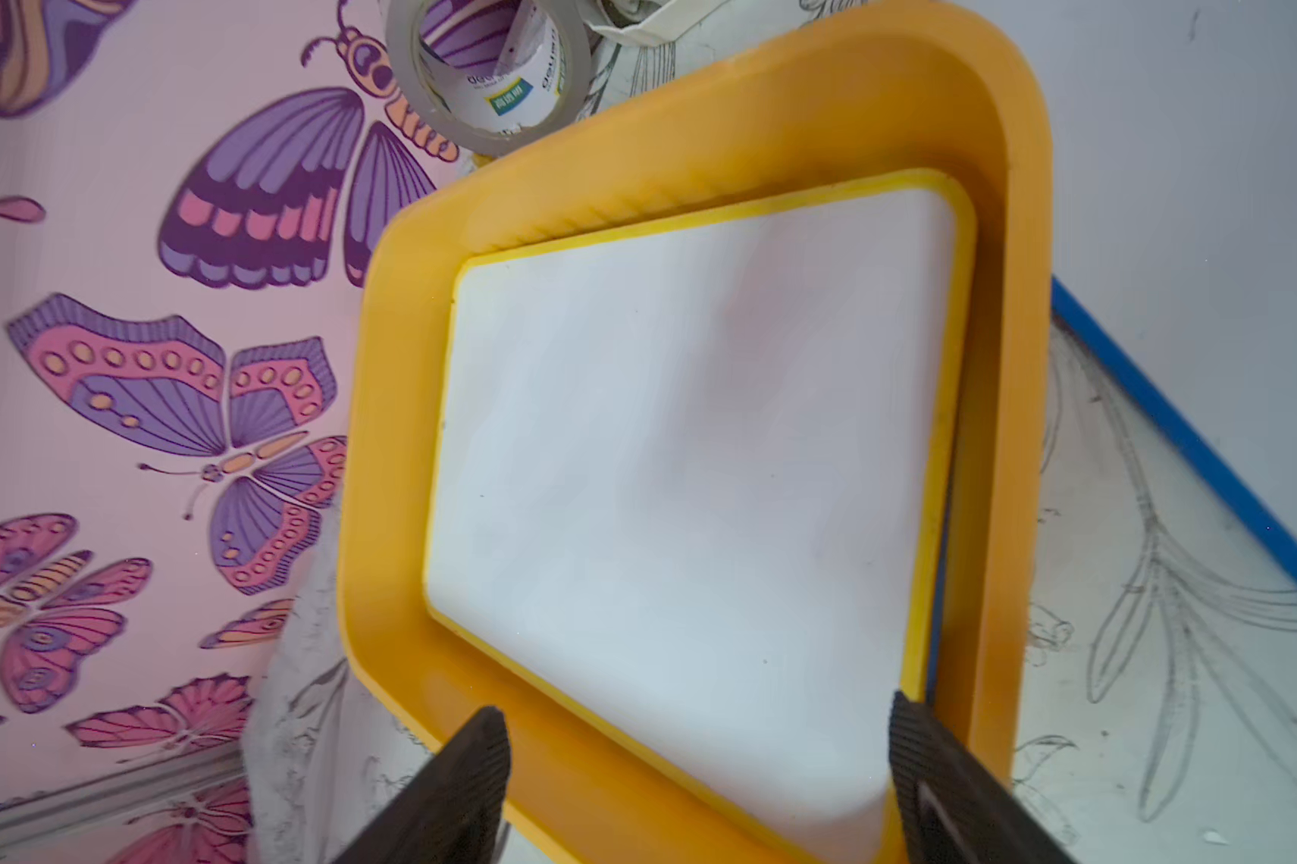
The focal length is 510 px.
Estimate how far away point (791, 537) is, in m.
0.179
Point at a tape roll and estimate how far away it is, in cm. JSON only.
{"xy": [490, 111], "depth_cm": 31.1}
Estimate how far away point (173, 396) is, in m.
0.398
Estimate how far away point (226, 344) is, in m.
0.397
